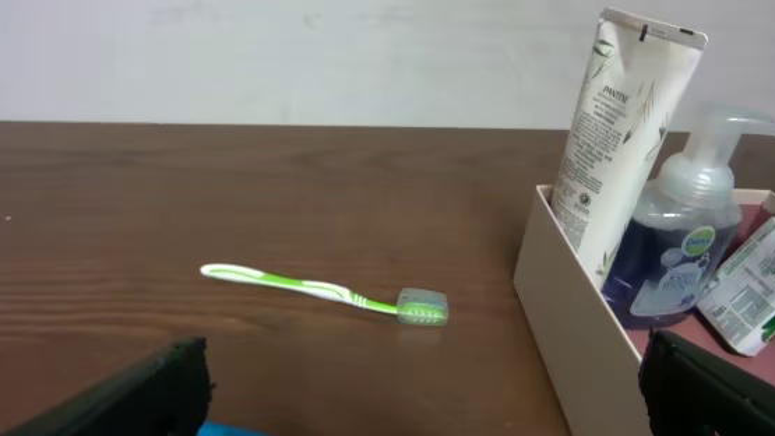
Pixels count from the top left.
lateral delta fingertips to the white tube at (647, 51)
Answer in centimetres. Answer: Probably 12.1 centimetres right.
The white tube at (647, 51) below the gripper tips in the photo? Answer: No.
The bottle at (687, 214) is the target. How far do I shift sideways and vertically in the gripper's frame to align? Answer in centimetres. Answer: To center the bottle at (687, 214) on the tool axis, the gripper moves 17.0 centimetres right and 6.2 centimetres down.
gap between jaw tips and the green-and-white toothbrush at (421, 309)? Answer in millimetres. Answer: I estimate 228 millimetres.
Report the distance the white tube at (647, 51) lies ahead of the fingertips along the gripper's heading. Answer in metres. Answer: The white tube at (647, 51) is 0.175 metres ahead.
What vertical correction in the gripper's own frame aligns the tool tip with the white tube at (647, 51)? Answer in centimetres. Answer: In the tool frame, the vertical correction needed to align with the white tube at (647, 51) is 3.7 centimetres up.
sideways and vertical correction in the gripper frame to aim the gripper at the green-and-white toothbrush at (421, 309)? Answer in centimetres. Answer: Move the gripper 0.4 centimetres right and 13.9 centimetres down.
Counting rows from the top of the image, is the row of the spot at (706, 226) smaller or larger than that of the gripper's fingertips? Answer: The row number is smaller for the spot at (706, 226).
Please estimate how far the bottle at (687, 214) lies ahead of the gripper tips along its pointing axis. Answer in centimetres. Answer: Around 17.8 centimetres forward.
